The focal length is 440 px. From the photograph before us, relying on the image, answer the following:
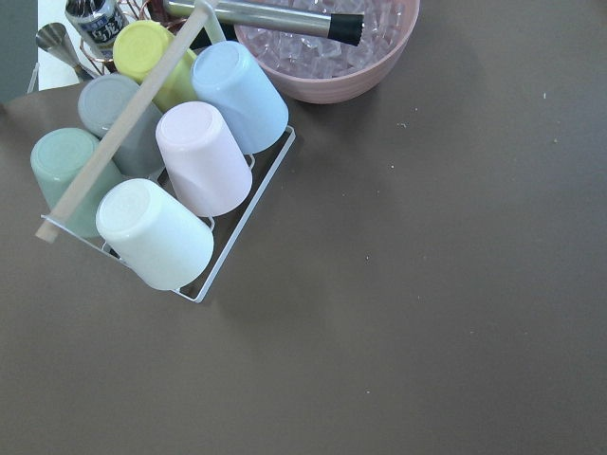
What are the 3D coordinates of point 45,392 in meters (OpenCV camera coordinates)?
(-0.277, 0.175, 0.471)

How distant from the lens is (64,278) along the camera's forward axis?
512 millimetres

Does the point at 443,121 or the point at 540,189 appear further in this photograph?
the point at 443,121

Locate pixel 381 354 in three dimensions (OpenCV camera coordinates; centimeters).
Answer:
(7.8, 12.5, 44.4)

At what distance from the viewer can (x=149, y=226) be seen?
339 millimetres

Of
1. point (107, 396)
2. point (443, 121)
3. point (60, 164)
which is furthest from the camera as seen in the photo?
point (443, 121)

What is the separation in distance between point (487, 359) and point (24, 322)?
50.2 cm

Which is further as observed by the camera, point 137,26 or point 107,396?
point 107,396

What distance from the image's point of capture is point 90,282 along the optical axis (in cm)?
50.7

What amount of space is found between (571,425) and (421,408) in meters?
0.135

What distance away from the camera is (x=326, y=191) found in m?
0.508

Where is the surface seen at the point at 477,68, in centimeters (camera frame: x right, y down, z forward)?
(21.1, -19.6, 53.5)

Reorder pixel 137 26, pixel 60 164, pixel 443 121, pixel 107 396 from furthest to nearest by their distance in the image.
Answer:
1. pixel 443 121
2. pixel 107 396
3. pixel 137 26
4. pixel 60 164

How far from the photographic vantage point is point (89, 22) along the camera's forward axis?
0.475 meters

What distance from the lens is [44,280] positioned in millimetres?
514

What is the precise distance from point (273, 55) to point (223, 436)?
16.13 inches

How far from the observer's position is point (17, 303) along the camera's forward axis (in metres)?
0.509

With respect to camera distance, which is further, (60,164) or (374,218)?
(374,218)

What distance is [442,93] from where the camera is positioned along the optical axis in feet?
1.740

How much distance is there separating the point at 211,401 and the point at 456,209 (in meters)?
0.329

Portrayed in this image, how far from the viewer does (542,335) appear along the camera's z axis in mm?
431

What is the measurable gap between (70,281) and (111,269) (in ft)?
0.164

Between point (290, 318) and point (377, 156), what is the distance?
0.690 feet
